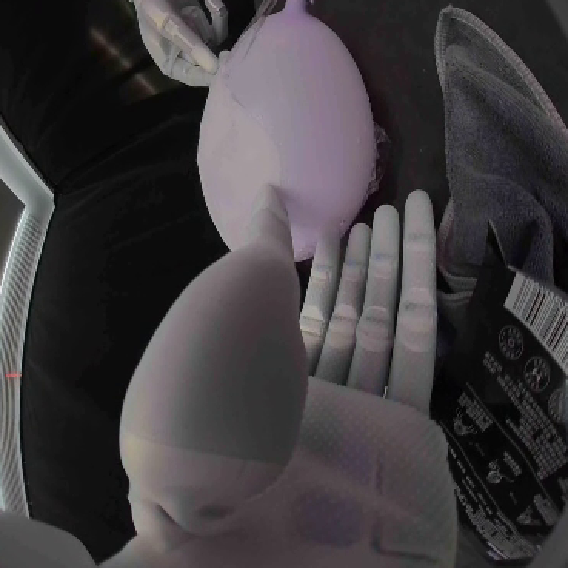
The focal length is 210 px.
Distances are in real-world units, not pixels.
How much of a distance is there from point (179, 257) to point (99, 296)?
411 mm

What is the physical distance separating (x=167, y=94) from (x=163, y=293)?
908 mm

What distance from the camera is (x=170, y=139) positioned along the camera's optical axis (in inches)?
35.66

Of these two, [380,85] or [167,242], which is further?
[167,242]

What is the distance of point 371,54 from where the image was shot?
0.401ft

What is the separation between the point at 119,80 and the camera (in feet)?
2.166

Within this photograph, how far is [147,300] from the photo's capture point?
0.666 meters

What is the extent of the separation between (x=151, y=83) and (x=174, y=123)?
232mm

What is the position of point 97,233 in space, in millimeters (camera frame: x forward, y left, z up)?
(760, 908, 194)

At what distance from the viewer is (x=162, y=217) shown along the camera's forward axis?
76.7cm

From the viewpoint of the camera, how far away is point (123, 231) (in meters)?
0.756

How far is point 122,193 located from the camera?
2.700ft

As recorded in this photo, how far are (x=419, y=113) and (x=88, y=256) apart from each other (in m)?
1.196

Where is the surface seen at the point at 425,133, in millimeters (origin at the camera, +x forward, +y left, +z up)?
(105, -94, 77)

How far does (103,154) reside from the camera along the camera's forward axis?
2.891ft

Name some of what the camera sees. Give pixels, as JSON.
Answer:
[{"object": "packet", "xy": [528, 396]}, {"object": "balloon", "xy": [291, 126]}]

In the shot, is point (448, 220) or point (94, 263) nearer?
point (448, 220)

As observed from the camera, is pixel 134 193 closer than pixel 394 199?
No
